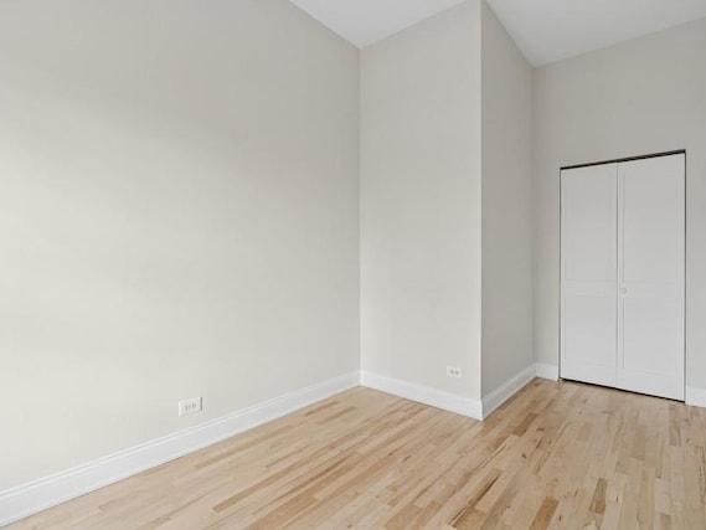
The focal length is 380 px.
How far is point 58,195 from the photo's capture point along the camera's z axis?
2.01 m

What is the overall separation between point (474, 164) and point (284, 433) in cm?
250

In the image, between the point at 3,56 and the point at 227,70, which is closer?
the point at 3,56

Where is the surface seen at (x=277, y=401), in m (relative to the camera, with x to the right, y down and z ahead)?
(-0.59, 1.06, 3.02)

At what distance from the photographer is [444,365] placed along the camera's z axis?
10.6ft

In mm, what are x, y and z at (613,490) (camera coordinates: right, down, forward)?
(1401, 1213, 2014)

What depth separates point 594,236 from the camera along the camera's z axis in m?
3.65

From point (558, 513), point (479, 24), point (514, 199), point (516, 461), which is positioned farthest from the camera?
point (514, 199)

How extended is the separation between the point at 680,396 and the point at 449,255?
234cm

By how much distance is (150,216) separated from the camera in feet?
7.67

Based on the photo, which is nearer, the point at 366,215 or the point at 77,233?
the point at 77,233

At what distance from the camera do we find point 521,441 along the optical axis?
2592 millimetres

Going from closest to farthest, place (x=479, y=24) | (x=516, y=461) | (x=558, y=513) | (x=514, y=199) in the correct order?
(x=558, y=513)
(x=516, y=461)
(x=479, y=24)
(x=514, y=199)

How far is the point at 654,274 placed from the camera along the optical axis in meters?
3.33

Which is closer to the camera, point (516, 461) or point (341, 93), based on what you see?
point (516, 461)

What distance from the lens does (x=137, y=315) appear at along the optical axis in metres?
2.29

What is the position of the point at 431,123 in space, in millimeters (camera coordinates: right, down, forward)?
(682, -1226, 3312)

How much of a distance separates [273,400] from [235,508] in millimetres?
1053

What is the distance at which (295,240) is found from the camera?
10.4 feet

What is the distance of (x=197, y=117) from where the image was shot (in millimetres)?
2547

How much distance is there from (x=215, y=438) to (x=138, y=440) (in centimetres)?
49

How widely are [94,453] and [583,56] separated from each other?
5.04m

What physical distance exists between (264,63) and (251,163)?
786 mm
